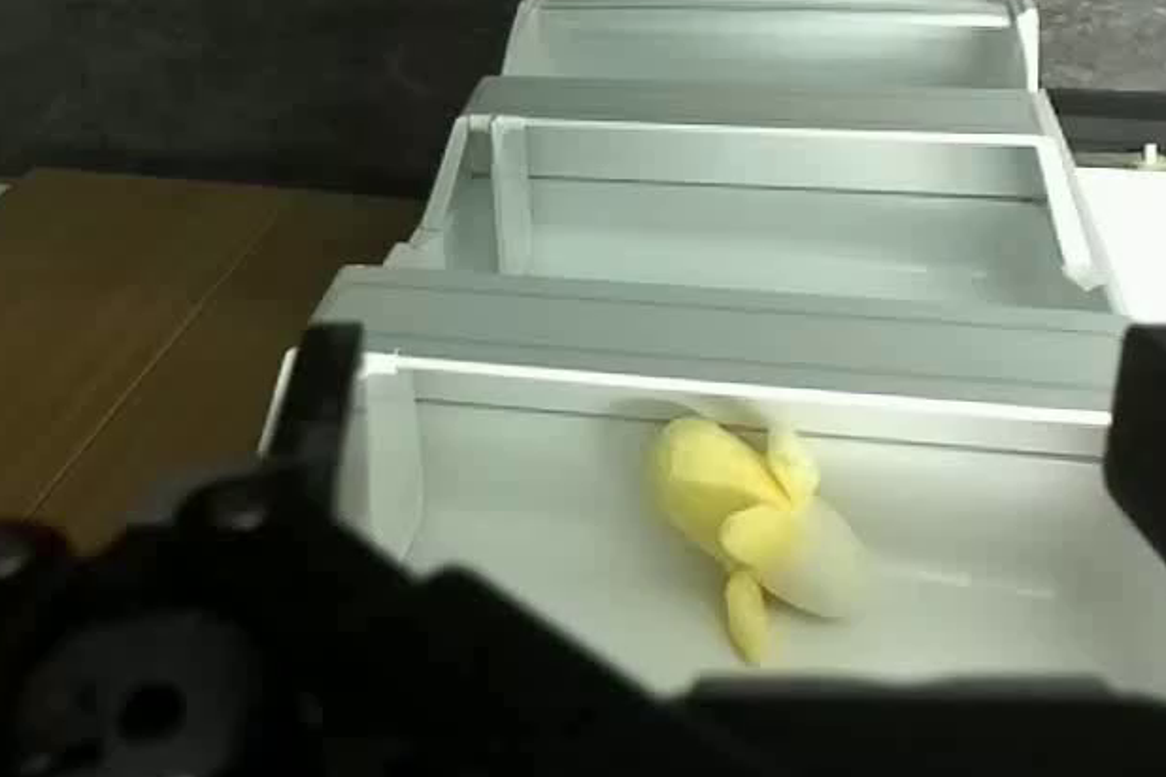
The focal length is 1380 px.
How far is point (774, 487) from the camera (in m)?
0.69
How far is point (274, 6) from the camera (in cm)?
171.4
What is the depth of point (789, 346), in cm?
64.1
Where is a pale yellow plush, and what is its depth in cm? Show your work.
Pixel: (738, 498)
Edge pixels: (701, 417), (805, 610)
Size in the image = sqrt((805 - 701)**2 + (610 - 417)**2) = 219 px
True size ~ 10.9 cm
Depth = focal length * true size / size in the image = 1380 * 10.9 / 219 = 68.7 cm
